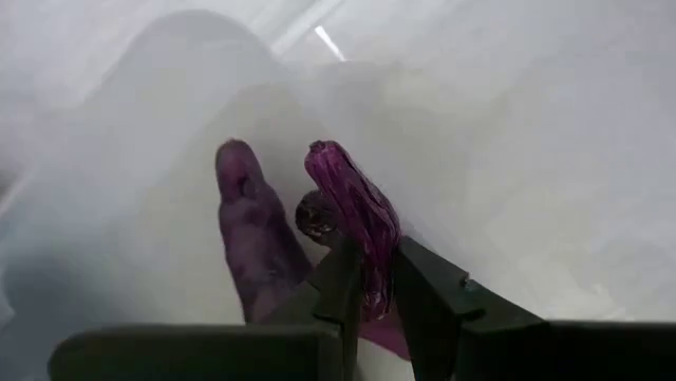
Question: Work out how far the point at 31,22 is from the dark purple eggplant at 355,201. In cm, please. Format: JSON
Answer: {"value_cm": 15.4}

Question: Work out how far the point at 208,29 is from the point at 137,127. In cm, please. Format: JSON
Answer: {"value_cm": 5.3}

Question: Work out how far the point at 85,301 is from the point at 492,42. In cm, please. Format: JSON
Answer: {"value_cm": 22.9}

